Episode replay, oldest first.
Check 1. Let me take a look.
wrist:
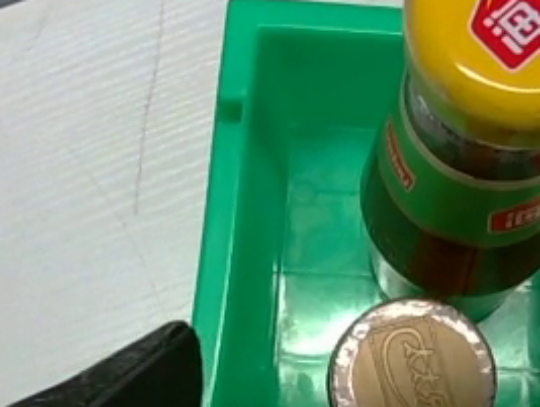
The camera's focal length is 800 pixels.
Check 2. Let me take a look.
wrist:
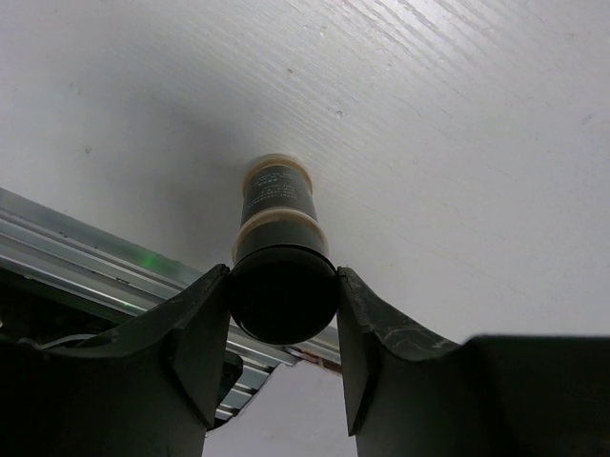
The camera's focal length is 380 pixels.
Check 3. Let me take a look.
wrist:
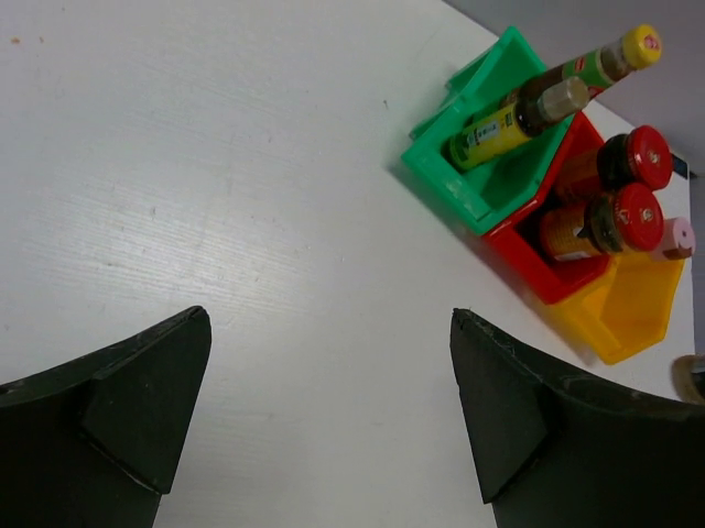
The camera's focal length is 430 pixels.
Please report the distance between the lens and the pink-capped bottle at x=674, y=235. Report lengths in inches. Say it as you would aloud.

eighteen inches

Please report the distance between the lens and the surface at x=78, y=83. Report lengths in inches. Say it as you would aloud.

thirteen inches

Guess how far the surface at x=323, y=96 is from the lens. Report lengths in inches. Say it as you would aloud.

seventeen inches

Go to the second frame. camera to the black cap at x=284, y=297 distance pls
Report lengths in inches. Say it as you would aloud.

five inches

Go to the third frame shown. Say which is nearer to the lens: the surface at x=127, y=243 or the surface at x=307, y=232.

the surface at x=127, y=243

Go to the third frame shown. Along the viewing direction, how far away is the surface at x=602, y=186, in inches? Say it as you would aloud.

seventeen inches

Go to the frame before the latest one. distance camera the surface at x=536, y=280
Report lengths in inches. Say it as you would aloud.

eleven inches

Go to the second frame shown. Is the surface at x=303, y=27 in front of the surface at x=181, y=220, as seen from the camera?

yes

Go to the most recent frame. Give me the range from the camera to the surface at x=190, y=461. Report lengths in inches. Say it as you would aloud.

thirteen inches

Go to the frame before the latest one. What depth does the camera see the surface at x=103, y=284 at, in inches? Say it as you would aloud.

ten inches

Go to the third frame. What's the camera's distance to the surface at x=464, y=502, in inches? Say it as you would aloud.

seventeen inches

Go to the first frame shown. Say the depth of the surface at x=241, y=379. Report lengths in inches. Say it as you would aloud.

nine inches

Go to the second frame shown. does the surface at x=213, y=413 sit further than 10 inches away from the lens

no

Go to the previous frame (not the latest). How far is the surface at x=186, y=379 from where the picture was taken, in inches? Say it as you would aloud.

four inches

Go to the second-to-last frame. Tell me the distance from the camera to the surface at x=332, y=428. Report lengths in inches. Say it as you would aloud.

thirteen inches

